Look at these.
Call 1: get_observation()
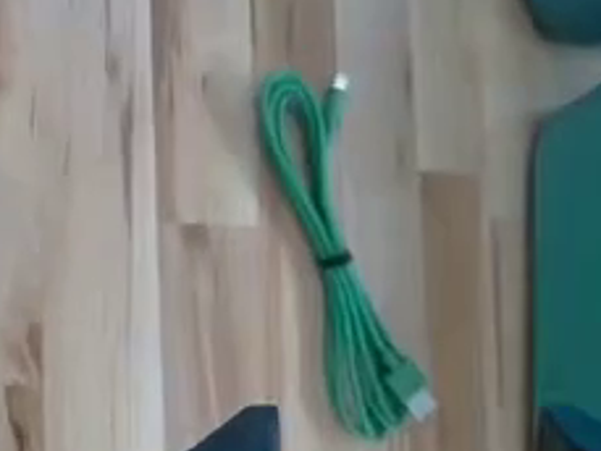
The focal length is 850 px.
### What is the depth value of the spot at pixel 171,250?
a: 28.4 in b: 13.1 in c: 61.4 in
b

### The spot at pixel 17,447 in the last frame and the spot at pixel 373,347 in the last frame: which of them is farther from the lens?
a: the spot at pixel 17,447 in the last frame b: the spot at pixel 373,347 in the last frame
b

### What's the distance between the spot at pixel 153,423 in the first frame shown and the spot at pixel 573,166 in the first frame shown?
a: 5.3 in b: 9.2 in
b

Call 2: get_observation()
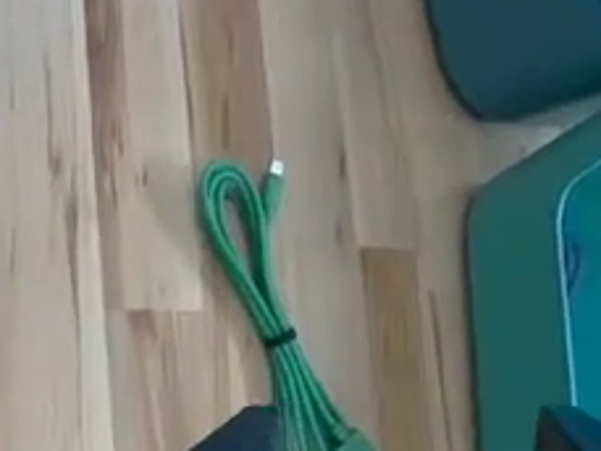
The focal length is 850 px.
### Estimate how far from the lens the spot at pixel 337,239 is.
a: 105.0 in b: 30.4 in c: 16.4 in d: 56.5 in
c

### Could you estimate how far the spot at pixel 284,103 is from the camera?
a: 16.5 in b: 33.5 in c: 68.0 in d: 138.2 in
a

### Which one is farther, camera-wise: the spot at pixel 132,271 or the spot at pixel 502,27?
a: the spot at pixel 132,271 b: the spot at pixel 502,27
b

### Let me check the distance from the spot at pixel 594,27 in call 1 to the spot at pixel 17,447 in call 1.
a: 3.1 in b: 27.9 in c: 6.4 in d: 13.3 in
d

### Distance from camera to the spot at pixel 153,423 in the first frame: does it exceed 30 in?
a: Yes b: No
b

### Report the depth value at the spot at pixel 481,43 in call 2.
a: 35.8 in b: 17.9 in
b

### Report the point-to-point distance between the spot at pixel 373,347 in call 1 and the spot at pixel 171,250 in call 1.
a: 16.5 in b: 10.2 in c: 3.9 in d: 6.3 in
c

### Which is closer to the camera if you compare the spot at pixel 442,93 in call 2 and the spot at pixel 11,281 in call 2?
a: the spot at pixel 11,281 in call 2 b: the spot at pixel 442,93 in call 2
a

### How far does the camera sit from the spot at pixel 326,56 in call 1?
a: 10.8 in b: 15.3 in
b

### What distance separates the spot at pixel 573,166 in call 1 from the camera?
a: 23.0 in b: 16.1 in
b

